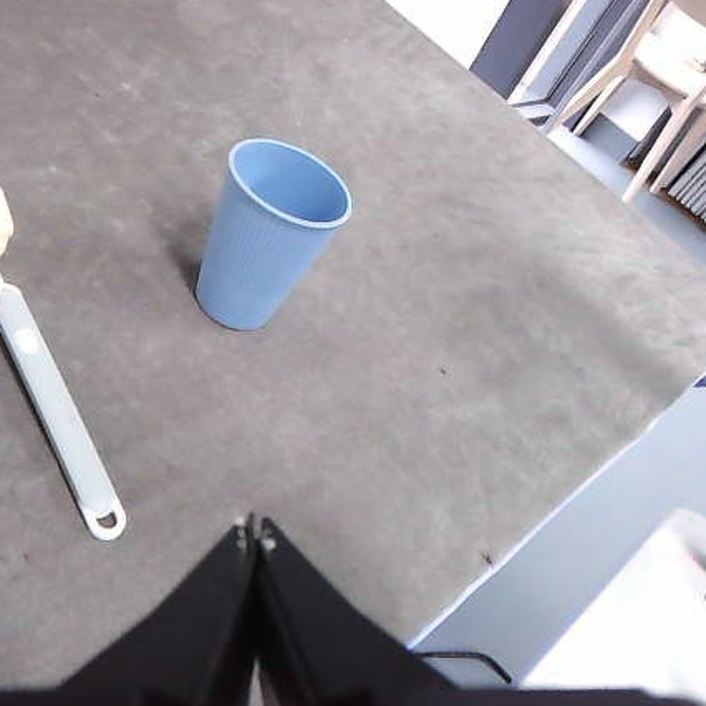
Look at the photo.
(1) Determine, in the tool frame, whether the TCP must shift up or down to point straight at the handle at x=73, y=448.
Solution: down
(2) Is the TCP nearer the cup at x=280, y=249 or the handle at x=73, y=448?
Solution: the handle
